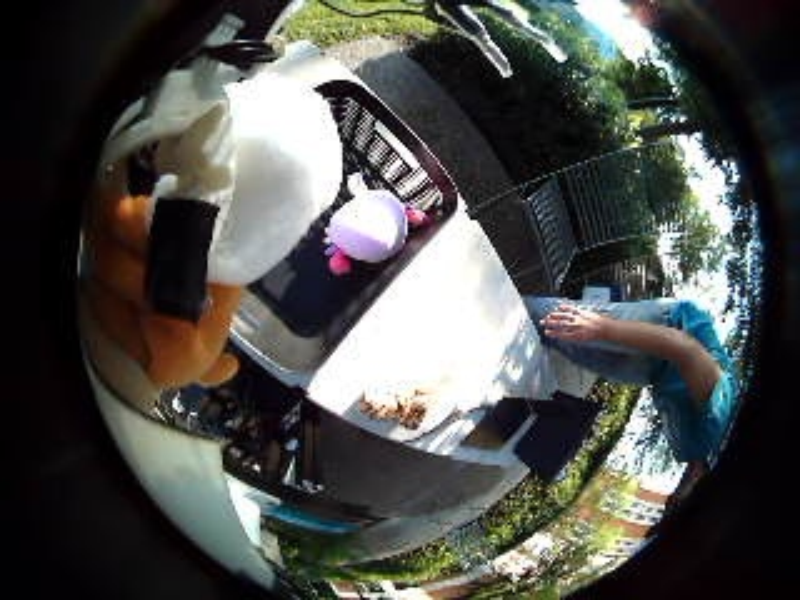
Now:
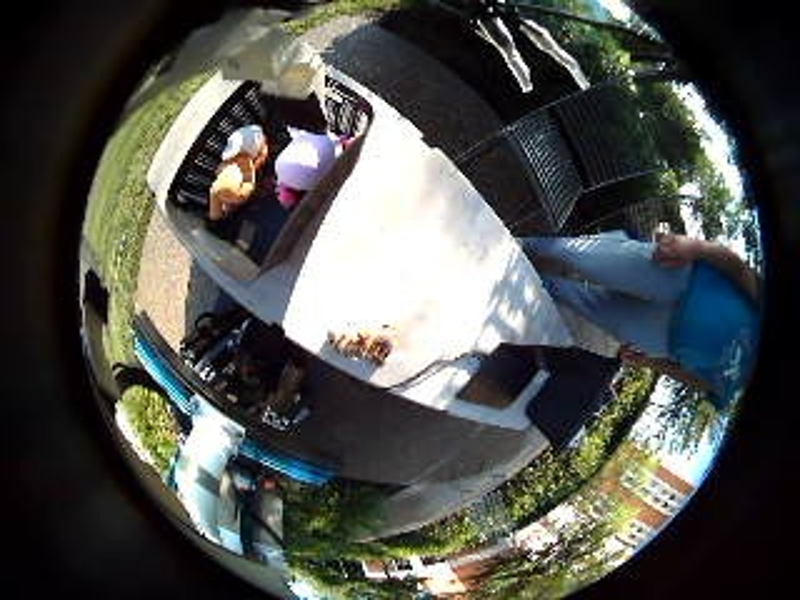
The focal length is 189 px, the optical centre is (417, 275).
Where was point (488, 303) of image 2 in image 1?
[499, 363]
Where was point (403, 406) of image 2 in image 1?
[390, 447]
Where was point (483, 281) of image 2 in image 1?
[498, 345]
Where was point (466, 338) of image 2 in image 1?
[478, 395]
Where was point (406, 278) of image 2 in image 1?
[438, 347]
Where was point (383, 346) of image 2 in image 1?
[421, 413]
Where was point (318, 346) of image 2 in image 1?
[343, 407]
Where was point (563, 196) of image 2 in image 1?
[560, 257]
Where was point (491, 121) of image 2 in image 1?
[501, 176]
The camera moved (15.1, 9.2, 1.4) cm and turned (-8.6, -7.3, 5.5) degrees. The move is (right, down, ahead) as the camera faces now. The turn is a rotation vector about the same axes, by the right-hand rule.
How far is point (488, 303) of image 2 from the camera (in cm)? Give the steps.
Same point in image 1: (499, 363)
Lens distortion: too large to triangulate
Depth ≈ 54.0 cm
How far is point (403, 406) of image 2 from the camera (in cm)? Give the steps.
Same point in image 1: (390, 447)
Lens distortion: too large to triangulate
Depth ≈ 112.0 cm
